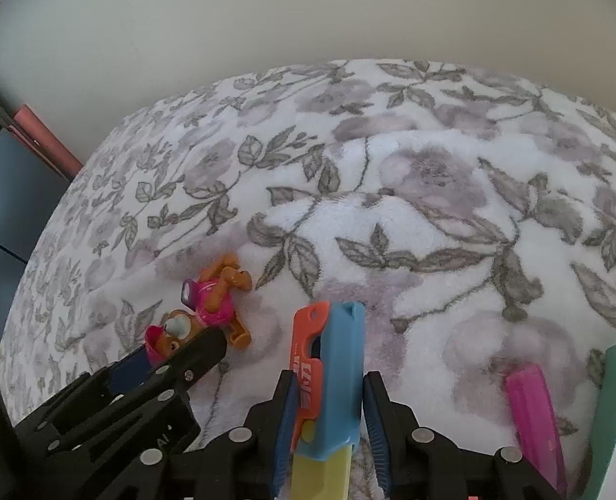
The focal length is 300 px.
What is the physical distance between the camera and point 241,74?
1.358ft

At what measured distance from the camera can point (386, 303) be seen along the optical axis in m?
0.15

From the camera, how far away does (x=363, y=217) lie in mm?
176

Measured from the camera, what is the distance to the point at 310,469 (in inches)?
3.67

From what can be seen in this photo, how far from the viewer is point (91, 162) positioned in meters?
0.51

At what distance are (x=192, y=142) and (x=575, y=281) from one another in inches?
14.96

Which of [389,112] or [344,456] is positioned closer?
[344,456]

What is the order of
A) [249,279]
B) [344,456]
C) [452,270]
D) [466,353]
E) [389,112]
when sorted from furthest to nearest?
[389,112] → [249,279] → [452,270] → [466,353] → [344,456]

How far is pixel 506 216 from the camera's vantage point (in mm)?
148

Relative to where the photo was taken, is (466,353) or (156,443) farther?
(466,353)

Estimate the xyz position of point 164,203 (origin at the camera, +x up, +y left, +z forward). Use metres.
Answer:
(0.051, 0.144, 0.274)

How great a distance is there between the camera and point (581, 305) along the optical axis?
0.354 feet

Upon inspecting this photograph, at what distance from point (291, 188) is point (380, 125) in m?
0.09

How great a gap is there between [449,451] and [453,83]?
0.966 feet

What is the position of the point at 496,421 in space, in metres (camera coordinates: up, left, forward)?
(-0.076, -0.087, 0.099)

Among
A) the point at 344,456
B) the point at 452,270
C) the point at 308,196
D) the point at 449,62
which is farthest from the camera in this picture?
the point at 449,62

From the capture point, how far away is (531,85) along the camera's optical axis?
20.3 centimetres

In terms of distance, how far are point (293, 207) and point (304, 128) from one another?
107mm

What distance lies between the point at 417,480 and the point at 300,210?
0.521ft

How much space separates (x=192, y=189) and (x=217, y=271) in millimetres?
132

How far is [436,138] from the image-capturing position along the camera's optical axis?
195 mm

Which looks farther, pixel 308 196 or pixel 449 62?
pixel 449 62

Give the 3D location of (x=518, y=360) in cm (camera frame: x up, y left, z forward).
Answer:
(-4.9, -10.2, 11.0)
